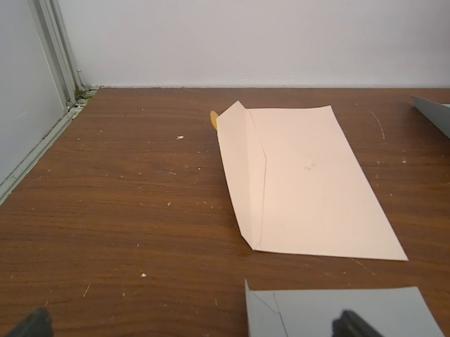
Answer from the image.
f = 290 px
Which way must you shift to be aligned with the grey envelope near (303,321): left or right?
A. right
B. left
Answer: A
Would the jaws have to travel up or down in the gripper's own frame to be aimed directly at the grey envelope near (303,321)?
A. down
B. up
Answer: A
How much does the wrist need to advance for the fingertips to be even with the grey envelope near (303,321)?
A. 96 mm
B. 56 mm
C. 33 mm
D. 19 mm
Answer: B
